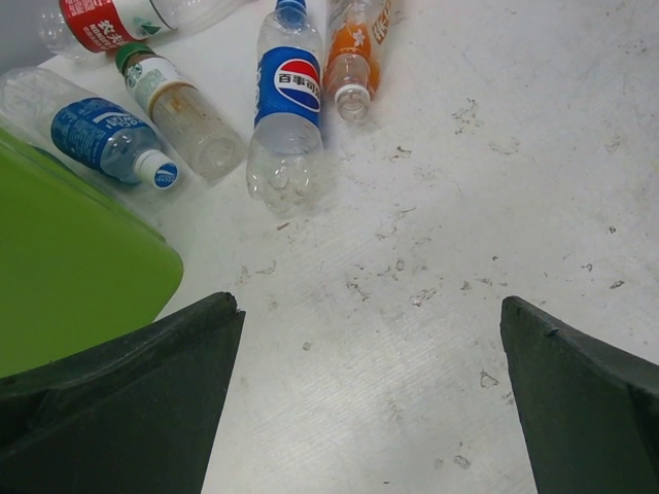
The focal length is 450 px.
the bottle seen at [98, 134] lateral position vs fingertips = left 24.6 cm
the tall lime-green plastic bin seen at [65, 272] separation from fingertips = 24.4 cm
